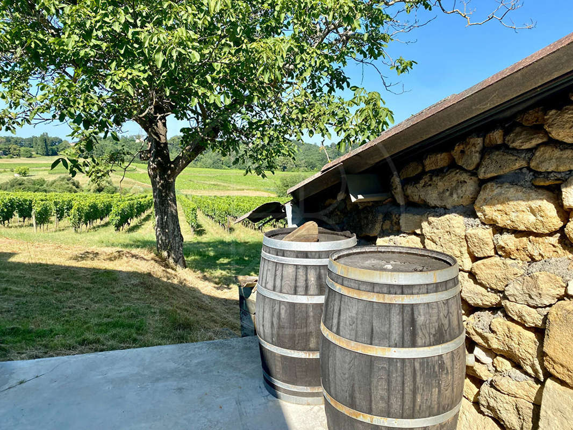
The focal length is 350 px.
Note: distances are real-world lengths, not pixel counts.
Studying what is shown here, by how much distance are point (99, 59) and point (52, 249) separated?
5.58 meters

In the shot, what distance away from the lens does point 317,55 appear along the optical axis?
620cm

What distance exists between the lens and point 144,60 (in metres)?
4.87

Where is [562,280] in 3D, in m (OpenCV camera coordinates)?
(1.36, 0.32, 1.74)

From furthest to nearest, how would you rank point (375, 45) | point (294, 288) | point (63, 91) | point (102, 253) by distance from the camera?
point (102, 253) → point (375, 45) → point (63, 91) → point (294, 288)

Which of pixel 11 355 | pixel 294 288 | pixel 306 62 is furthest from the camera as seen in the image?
pixel 306 62

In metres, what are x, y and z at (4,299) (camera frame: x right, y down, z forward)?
(-4.44, 1.32, 5.56)

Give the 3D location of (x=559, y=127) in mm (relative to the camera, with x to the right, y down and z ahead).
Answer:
(1336, -428, 1730)

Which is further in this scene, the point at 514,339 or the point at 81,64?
the point at 81,64

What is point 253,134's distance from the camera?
7645 mm

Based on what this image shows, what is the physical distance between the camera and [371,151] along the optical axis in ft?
7.73

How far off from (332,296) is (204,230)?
18.7m

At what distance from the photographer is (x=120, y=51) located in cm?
485

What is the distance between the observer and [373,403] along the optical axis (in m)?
1.73

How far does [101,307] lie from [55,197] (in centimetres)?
2052

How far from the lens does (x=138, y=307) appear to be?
229 inches

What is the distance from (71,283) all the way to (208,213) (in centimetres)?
1926

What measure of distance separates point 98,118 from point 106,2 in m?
1.55

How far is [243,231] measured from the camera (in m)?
20.2

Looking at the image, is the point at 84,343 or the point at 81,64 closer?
the point at 84,343

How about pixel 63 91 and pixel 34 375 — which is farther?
pixel 63 91

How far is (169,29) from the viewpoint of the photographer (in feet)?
17.3

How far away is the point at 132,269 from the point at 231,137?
11.8ft
